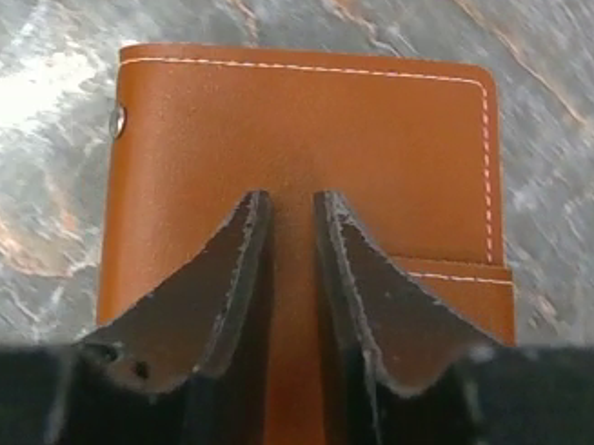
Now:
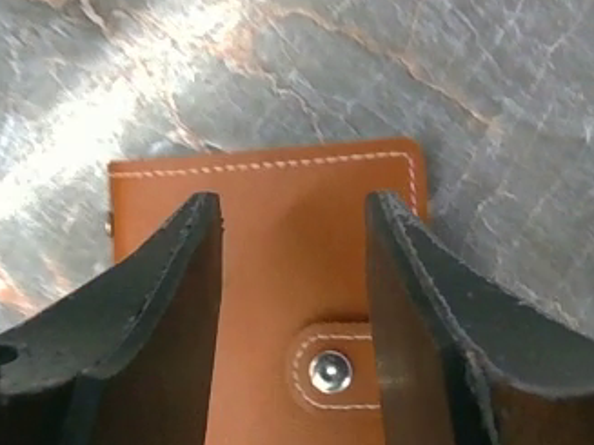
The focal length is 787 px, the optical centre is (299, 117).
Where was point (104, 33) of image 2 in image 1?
out of view
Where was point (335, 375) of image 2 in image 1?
hidden
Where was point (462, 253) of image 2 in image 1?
[545, 254]
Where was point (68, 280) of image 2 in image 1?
[74, 217]
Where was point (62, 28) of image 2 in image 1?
out of view
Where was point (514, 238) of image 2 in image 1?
out of view
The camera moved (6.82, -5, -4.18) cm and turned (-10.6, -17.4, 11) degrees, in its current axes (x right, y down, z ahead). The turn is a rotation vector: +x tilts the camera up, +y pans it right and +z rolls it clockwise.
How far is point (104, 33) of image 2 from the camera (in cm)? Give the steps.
In image 1: out of view, so can't triangulate
Depth ≈ 20.9 cm
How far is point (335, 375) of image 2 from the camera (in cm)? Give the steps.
In image 1: hidden, so can't triangulate
Depth ≈ 18.4 cm
